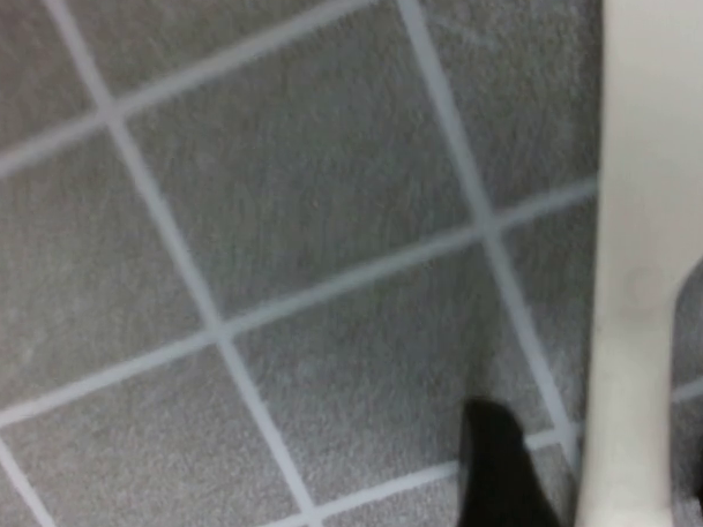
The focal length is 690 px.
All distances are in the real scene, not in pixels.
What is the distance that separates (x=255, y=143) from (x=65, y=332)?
1.99 inches

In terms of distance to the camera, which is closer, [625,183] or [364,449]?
[625,183]

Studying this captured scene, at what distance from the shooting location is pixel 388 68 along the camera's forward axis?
11.4 centimetres

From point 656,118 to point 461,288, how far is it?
4.1cm

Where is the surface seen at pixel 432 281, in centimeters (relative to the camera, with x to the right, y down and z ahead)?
(1.4, 0.3, 12.2)

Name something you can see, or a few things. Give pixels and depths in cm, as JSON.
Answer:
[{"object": "cream-white knife", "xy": [636, 270], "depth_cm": 11.5}]

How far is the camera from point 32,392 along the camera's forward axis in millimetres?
132

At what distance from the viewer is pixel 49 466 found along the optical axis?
0.136 m

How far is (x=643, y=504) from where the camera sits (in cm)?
12.3

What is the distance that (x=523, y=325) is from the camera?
122mm

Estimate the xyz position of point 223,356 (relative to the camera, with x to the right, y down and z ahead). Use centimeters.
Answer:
(-2.4, 1.7, 12.8)

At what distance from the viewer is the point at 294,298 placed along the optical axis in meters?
0.125

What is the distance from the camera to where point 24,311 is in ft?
0.421

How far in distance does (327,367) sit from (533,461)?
0.135ft

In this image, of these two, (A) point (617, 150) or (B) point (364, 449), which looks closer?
(A) point (617, 150)

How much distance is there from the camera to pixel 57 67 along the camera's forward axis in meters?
0.117
